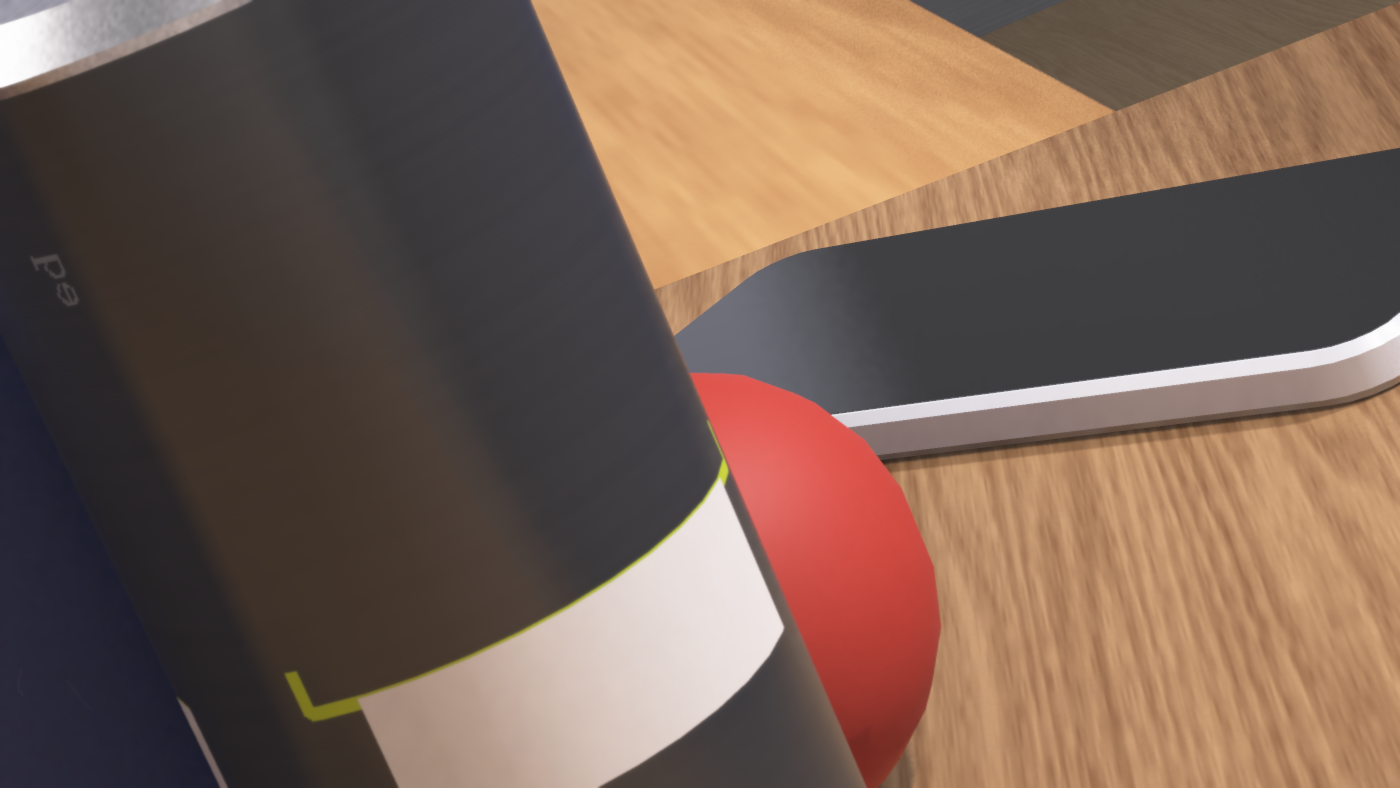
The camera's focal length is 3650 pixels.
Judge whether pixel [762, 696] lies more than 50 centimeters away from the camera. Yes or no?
no
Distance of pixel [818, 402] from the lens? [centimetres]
about 54.8 centimeters
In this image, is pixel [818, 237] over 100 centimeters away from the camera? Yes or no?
no
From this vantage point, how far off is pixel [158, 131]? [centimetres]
about 28.7 centimeters
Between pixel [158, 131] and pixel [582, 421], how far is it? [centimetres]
about 4.3 centimeters
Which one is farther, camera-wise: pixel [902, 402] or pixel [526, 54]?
pixel [902, 402]
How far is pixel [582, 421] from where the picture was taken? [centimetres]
about 30.3 centimeters
